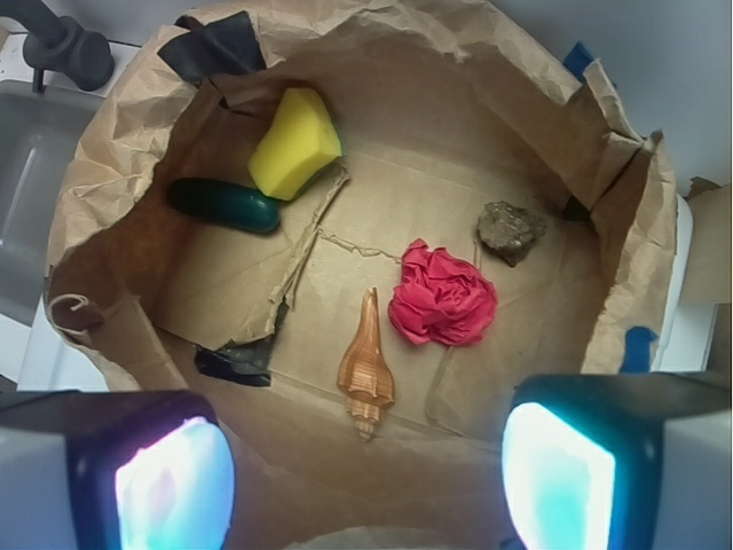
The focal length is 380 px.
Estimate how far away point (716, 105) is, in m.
0.168
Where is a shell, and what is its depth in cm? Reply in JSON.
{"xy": [368, 368], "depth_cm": 21.1}
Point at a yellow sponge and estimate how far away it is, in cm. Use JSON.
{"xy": [294, 142], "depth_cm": 20.6}
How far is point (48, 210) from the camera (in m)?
0.332
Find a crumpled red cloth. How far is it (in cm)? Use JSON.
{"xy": [442, 297], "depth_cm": 19.6}
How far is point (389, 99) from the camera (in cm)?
22.7
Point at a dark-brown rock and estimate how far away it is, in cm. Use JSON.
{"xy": [511, 232], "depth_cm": 21.0}
